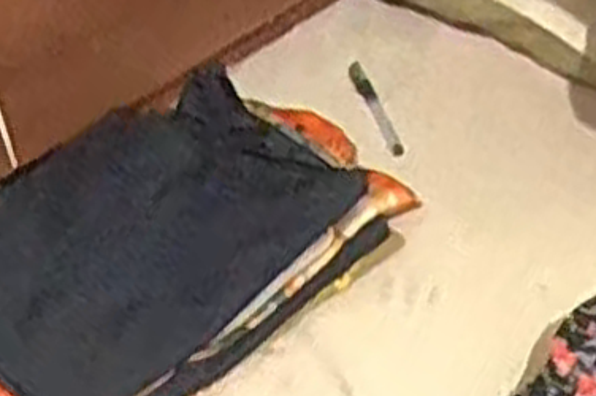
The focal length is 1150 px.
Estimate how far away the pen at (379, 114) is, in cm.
99.7
